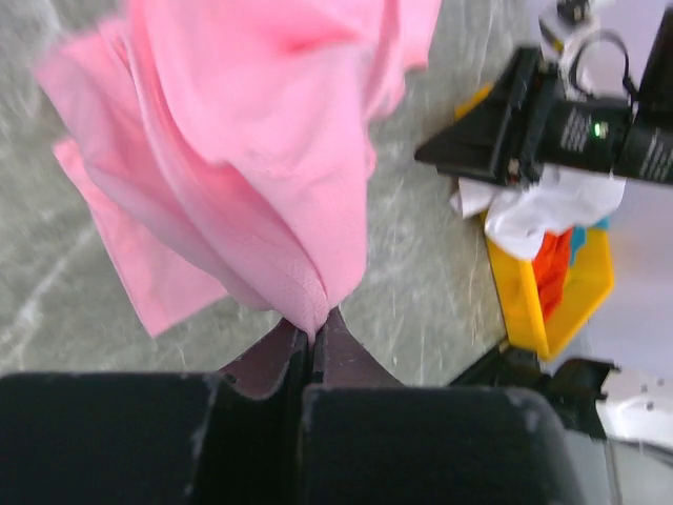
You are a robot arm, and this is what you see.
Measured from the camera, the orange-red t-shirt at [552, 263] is 61.8 cm away.
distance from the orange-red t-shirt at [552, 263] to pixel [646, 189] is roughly 17.6 cm
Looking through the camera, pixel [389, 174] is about 45.8 cm away.
